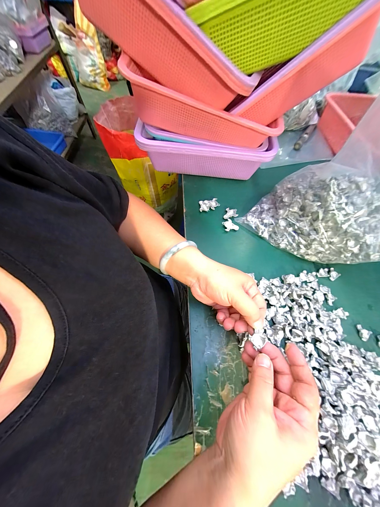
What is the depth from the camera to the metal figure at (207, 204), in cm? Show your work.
Edges: (199, 208), (219, 204)
Physical size across the view ~ 4.7 cm
Size in pixels = sqrt((219 - 199)**2 + (208 - 204)**2) = 20 px
Focal length ~ 160 px
Depth = focal length * physical size / size in pixels = 160 * 4.7 / 20 = 37.6 cm
